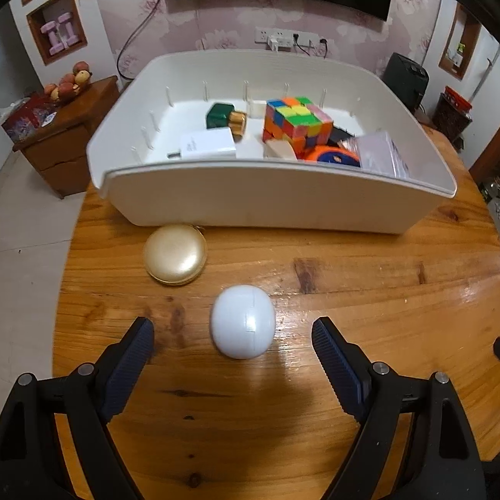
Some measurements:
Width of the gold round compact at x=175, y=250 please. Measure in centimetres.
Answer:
5.2 centimetres
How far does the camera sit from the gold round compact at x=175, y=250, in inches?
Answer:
7.2 inches
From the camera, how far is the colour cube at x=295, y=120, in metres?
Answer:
0.193 metres
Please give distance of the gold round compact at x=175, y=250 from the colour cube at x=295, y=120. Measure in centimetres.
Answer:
16.4 centimetres
